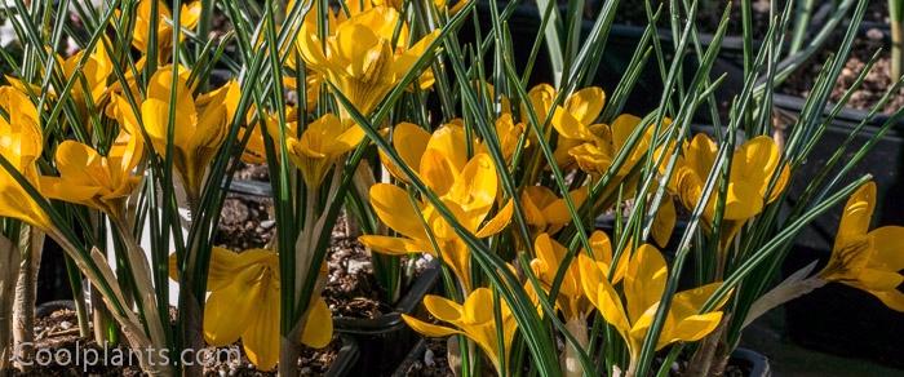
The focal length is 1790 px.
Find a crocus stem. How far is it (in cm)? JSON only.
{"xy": [142, 283], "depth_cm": 60.0}
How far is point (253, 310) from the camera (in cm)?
61.5
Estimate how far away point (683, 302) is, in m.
0.554
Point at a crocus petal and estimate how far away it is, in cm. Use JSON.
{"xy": [264, 327], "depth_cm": 61.9}
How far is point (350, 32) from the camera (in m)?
0.587
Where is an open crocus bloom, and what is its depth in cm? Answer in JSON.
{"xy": [456, 196], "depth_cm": 56.5}
